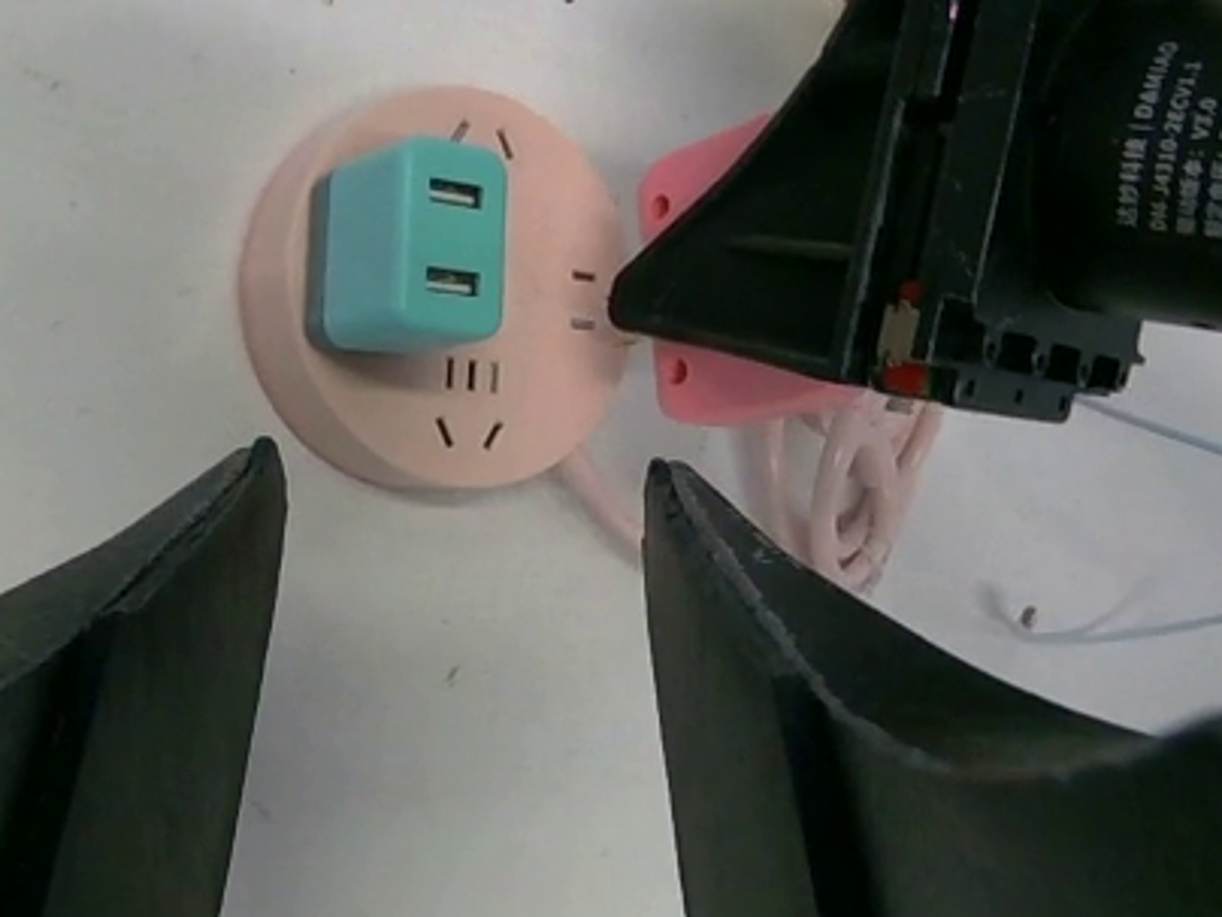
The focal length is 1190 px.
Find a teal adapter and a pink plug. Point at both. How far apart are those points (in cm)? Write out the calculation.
Teal adapter: at (409, 219), depth: about 23.3 cm
Pink plug: at (718, 391), depth: about 26.6 cm
Offset in the image plane: about 7.5 cm
Depth offset = 26.6 - 23.3 = 3.3 cm
Straight-line distance = sqrt(offset in the image plane^2 + depth offset^2) = sqrt(7.5^2 + 3.3^2) = 8.2 cm
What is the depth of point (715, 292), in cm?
25.3
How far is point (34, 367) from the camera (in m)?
0.261
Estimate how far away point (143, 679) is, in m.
0.093
